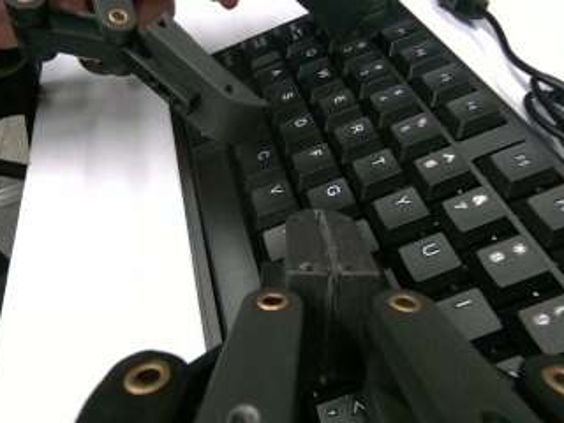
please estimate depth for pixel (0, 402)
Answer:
5.5 inches
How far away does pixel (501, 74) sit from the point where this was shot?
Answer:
6.9 inches
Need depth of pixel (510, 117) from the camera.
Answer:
5.4 inches
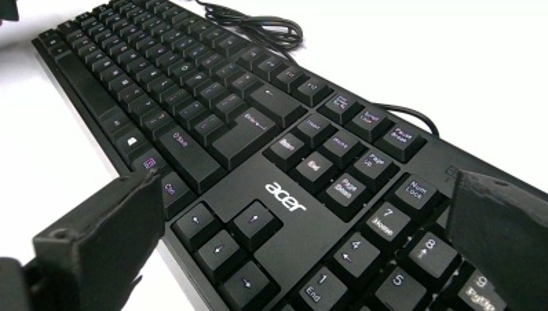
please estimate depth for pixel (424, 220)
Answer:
4.7 inches
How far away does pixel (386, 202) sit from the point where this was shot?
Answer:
4.9 inches
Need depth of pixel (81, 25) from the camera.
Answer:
11.6 inches
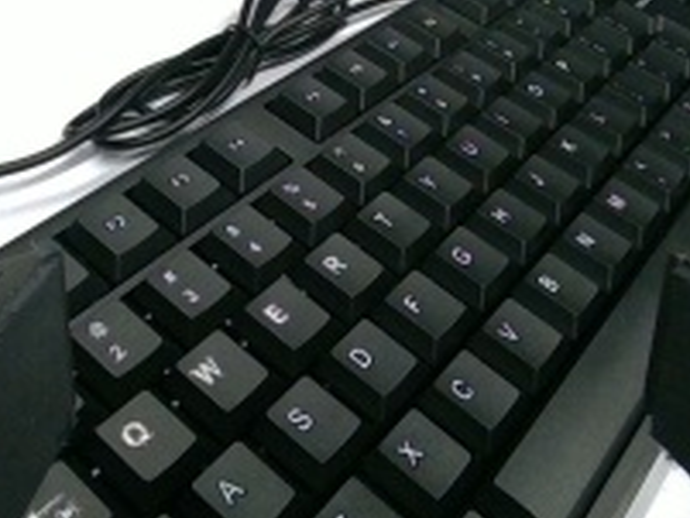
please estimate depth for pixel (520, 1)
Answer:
10.2 inches
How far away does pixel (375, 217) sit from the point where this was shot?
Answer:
6.9 inches
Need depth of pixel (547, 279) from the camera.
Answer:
6.9 inches
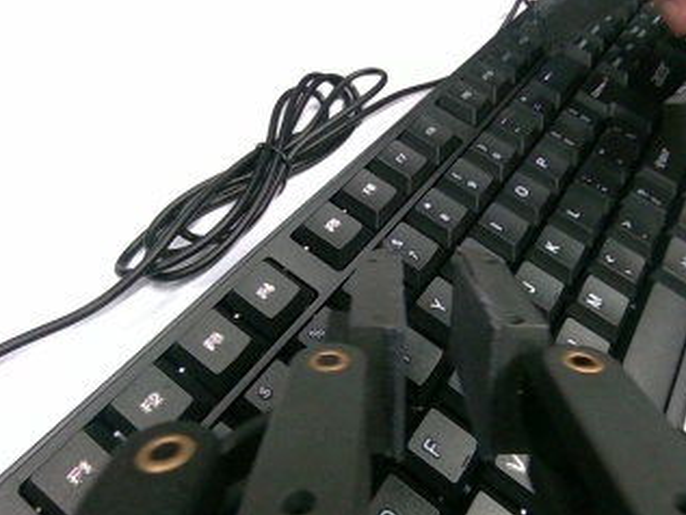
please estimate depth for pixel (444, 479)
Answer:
4.3 inches
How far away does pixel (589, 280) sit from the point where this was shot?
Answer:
5.6 inches
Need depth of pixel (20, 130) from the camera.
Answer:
7.3 inches
